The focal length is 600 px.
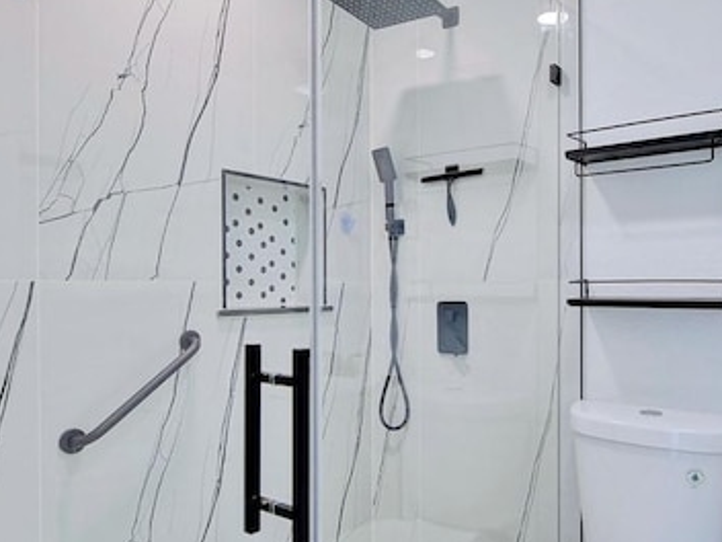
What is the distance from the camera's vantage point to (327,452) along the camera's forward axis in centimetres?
143

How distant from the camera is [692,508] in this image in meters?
1.34

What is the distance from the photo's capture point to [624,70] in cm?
173

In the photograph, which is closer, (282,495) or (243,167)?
(282,495)

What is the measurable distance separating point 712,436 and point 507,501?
0.66 meters

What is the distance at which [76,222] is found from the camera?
1477 mm

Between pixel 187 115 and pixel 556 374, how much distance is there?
1.31 metres

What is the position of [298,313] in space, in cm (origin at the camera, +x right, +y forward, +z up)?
(-14, 144, -10)

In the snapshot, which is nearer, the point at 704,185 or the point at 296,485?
the point at 296,485

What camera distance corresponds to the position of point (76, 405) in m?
1.47

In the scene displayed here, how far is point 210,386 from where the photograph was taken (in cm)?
167

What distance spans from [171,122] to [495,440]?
50.4 inches

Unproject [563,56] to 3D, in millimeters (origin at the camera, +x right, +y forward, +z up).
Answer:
(640, 1834, 671)

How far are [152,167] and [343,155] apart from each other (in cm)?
50

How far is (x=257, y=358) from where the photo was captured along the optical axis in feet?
4.14

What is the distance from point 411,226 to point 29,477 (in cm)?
108

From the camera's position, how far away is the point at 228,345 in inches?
65.8

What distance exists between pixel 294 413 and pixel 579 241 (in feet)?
3.62

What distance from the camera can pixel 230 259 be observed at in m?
1.68

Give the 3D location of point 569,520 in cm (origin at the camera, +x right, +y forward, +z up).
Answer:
(64, 176, -77)

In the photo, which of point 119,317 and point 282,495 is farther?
point 119,317
